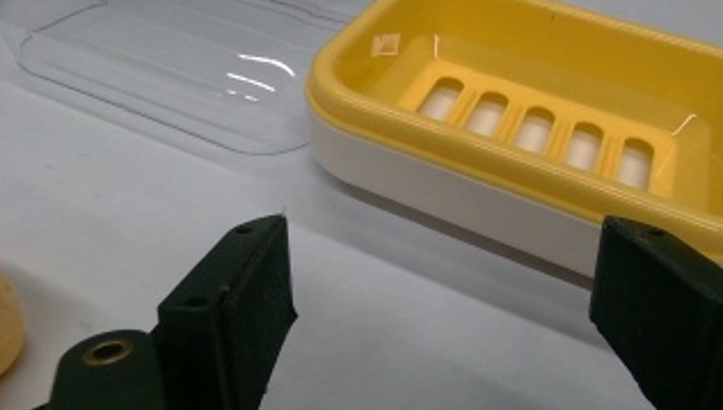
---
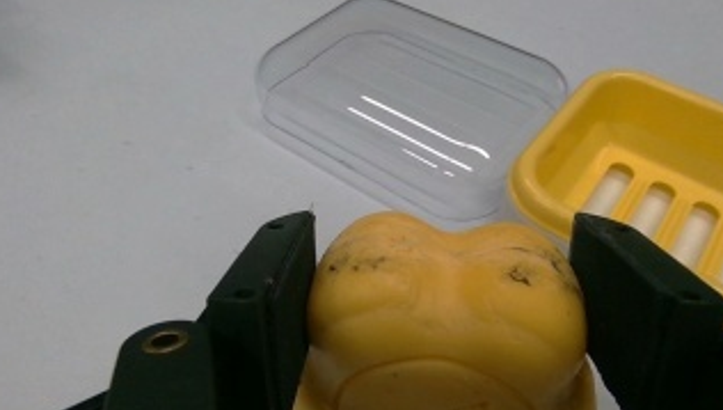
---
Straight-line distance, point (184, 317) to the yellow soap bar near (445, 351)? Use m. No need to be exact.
0.13

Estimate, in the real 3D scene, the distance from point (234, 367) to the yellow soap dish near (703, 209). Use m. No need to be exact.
0.19

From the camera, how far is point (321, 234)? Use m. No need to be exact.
0.20

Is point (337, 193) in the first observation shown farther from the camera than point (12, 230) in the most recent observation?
no

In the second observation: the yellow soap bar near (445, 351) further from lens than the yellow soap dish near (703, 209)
no

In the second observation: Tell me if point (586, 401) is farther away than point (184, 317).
no

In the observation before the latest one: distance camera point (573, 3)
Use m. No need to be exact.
0.26

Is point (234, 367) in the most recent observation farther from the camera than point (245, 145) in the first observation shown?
no

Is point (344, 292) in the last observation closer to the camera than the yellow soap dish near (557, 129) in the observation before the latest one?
yes

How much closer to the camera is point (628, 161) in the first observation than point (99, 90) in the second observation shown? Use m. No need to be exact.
0.10

